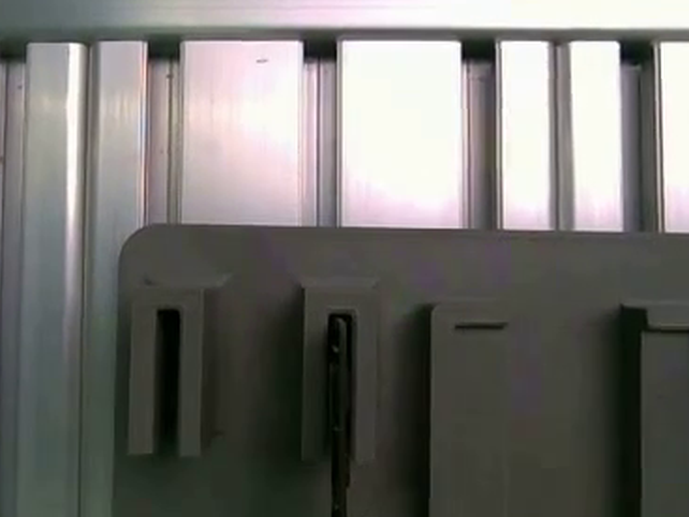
Query: how far away is point <109, 403> from the camera in this shot
Tell me briefly.
Result: The camera is 17.8 centimetres from point <109, 403>.
Query: how far away is point <622, 113> from the camera in this shot
Tell me briefly.
Result: The camera is 19.1 centimetres from point <622, 113>.
Query: how far away is the ram at <336, 407> from the camera in this shot
Tell me briefly.
Result: The camera is 15.5 centimetres from the ram at <336, 407>.
Query: how far away is point <409, 512> from the camera in this shot
Tell me briefly.
Result: The camera is 17.8 centimetres from point <409, 512>.
